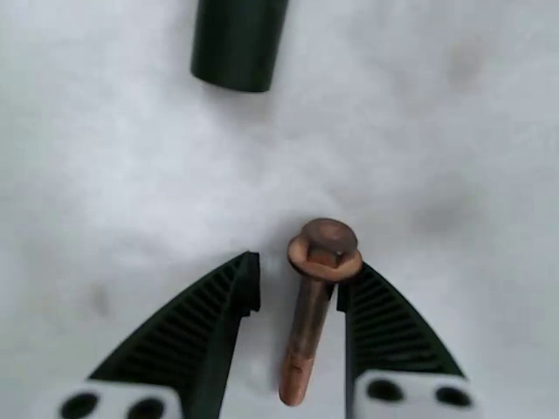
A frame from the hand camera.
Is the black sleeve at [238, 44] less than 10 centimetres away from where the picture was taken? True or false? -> true
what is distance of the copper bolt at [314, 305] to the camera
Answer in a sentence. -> The camera is separated from the copper bolt at [314, 305] by 11.4 centimetres.
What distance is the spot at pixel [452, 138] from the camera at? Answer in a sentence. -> From the viewpoint of this photo, the spot at pixel [452, 138] is 10.7 centimetres away.
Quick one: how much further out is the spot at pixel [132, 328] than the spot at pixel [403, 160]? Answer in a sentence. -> The range offset of the spot at pixel [132, 328] beyond the spot at pixel [403, 160] is 2.3 centimetres.
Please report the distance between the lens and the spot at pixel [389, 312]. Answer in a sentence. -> The distance between the lens and the spot at pixel [389, 312] is 10.1 centimetres.
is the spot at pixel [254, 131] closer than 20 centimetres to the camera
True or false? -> true
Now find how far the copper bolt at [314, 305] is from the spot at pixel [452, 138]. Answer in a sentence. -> The direct distance between the spot at pixel [452, 138] and the copper bolt at [314, 305] works out to 6.0 centimetres.
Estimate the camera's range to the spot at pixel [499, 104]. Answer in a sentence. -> The spot at pixel [499, 104] sits 10.3 centimetres from the camera.
